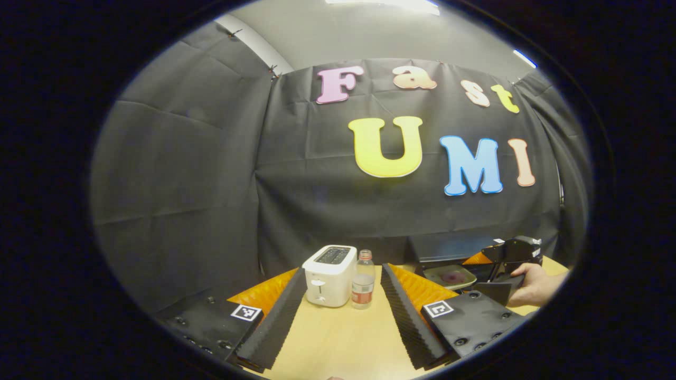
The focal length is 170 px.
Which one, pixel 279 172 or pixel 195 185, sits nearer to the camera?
pixel 195 185

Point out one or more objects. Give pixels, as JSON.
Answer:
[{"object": "table", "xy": [338, 338]}]

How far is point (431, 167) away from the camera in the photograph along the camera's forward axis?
67.5 centimetres

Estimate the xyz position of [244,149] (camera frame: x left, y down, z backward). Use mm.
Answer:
(464, -250, -724)

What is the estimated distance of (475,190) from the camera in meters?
0.611

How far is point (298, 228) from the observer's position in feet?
2.702

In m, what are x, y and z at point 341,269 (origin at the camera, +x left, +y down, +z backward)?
(-0.011, 0.233, -0.417)

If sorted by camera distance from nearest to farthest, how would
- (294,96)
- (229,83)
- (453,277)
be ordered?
(453,277) < (229,83) < (294,96)

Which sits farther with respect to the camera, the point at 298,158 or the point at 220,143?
the point at 298,158

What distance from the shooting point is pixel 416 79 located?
689mm

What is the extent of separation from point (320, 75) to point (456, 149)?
0.957m

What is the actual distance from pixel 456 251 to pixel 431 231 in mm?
307

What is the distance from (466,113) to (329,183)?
0.888m

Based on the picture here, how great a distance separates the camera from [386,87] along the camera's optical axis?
2.408 feet

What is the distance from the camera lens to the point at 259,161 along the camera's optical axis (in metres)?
0.854

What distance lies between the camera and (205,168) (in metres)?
0.524

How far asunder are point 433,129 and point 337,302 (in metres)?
0.918

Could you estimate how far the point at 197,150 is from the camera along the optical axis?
1.582 feet
